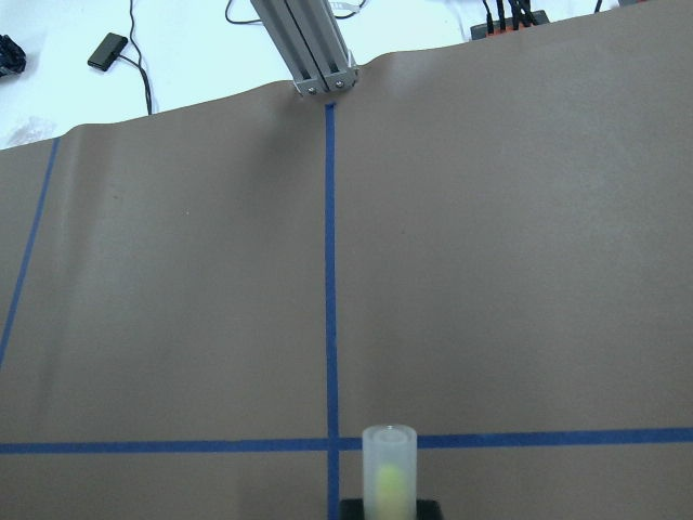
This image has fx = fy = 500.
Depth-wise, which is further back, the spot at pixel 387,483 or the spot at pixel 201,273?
The spot at pixel 201,273

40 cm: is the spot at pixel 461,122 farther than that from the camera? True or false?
True

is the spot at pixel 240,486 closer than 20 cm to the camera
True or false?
False

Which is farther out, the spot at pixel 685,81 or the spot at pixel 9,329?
The spot at pixel 9,329

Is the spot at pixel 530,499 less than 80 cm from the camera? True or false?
True

